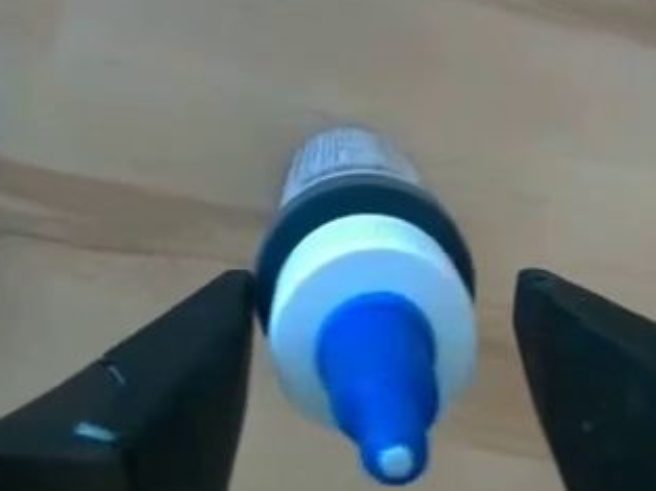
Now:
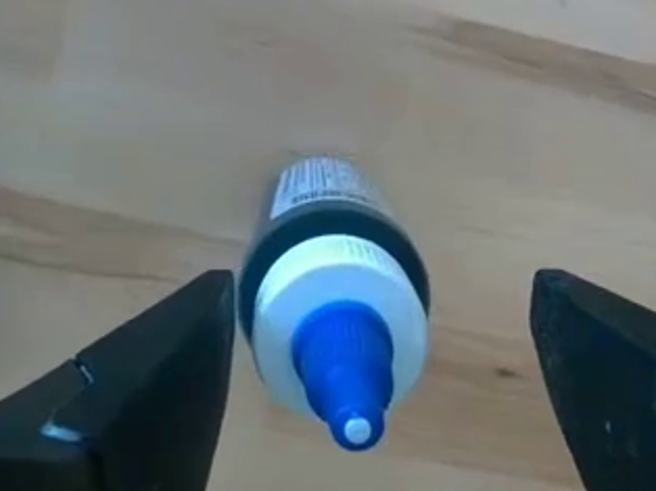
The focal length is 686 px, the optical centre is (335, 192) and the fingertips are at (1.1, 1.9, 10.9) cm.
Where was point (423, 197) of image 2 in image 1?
[459, 162]
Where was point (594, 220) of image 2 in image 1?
[650, 184]
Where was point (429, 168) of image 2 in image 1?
[467, 130]
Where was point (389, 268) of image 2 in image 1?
[425, 249]
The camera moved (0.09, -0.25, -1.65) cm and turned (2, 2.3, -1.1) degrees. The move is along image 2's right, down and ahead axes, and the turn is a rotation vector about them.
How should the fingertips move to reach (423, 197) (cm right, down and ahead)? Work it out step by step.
Same point in image 1: (459, 162)
Lens distortion: small, but the parallax is too slight for a reliable depth
Depth by eye ≈ 19.8 cm
Right of the camera = (x − centre x) × depth / focal length = (423 − 335) × 19.8 / 686 = 2.5 cm
Down from the camera = (y − centre y) × depth / focal length = (197 − 192) × 19.8 / 686 = 0.1 cm
Offset = (right, down, depth) − fingertips = (2.5, 0.1, 19.8) − (1.1, 1.9, 10.9) = (1.4, -1.8, 8.9) cm
Between the fingers? no
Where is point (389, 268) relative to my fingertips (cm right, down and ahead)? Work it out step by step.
Same point in image 1: (425, 249)
Lens distortion: small
Corrected for the turn = (425, 249) rotated by (-2, -2.3, 1.1) degrees = (396, 274)
Shift in x = 396 − 389 = 7 px, too small to triangulate
Depth by eye ≈ 9.7 cm
Right of the camera = (x − centre x) × depth / focal length = (389 − 335) × 9.7 / 686 = 0.8 cm
Down from the camera = (y − centre y) × depth / focal length = (268 − 192) × 9.7 / 686 = 1.1 cm
Offset = (right, down, depth) − fingertips = (0.8, 1.1, 9.7) − (1.1, 1.9, 10.9) = (-0.3, -0.8, -1.2) cm
Between the fingers? maybe
